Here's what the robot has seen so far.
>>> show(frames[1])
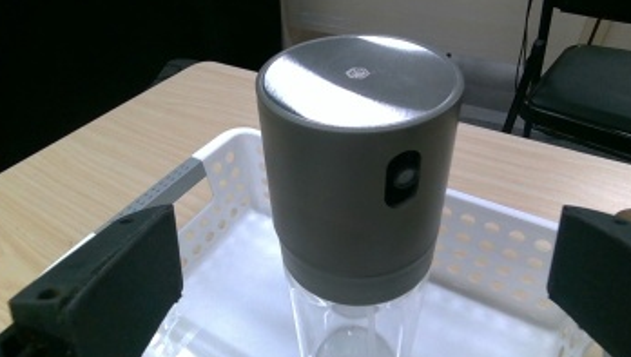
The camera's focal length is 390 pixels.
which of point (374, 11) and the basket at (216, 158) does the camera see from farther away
Point (374, 11)
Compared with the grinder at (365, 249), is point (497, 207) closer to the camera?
No
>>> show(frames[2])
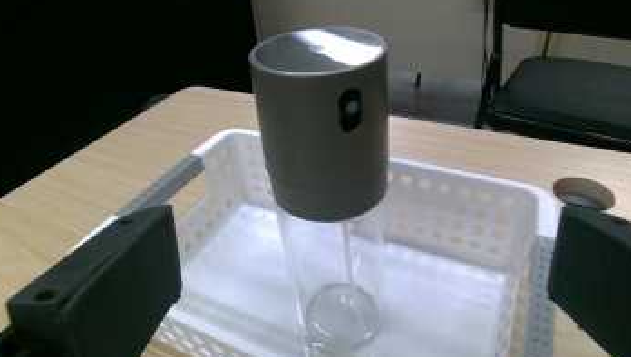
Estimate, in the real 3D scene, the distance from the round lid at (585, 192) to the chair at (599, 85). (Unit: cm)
Approx. 80.7 centimetres
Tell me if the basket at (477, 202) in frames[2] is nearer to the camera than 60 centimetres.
Yes
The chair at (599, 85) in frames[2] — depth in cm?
Approx. 96.8 centimetres
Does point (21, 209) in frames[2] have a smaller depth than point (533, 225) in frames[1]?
No
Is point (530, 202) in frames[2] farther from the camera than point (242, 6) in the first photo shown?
No
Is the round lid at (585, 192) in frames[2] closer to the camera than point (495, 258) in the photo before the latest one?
No
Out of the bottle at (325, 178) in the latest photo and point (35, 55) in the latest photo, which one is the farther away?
Point (35, 55) in the latest photo
